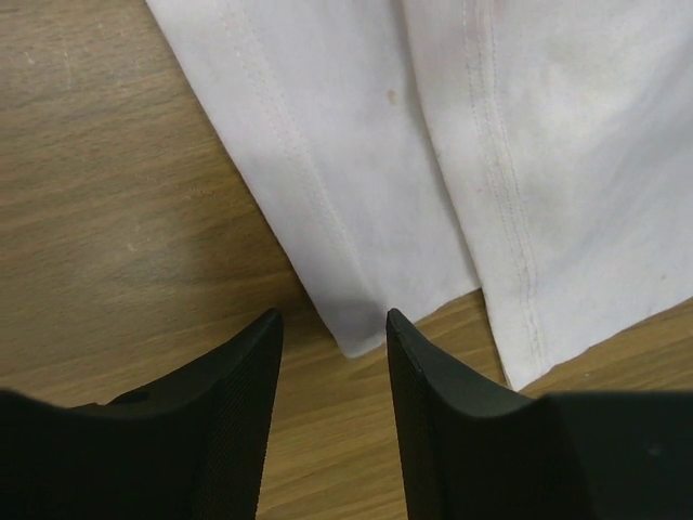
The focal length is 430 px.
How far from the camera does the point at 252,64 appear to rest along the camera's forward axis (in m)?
0.116

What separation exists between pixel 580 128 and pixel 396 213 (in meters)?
0.062

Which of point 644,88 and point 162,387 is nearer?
point 162,387

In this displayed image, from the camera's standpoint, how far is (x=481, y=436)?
45 mm

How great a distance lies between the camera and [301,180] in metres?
0.133

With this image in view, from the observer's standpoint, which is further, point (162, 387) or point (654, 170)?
point (654, 170)

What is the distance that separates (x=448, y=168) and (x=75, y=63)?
109 millimetres

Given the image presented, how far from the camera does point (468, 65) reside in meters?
0.118

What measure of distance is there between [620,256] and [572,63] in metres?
0.093

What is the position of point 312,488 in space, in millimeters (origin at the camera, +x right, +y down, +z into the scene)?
(-17, 103, 196)

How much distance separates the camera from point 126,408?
0.065 m

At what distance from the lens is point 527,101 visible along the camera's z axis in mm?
125

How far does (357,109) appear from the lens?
0.417 feet

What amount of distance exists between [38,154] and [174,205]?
37mm

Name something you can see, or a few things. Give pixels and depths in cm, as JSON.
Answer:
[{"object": "wooden table", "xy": [130, 216], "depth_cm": 12.7}, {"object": "large white cloth t-shirt", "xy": [325, 163], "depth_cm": 13.2}]

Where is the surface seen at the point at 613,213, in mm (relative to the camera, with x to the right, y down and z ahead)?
(102, -20, 162)

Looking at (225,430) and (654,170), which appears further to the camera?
(654,170)

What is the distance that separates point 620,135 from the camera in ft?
0.443
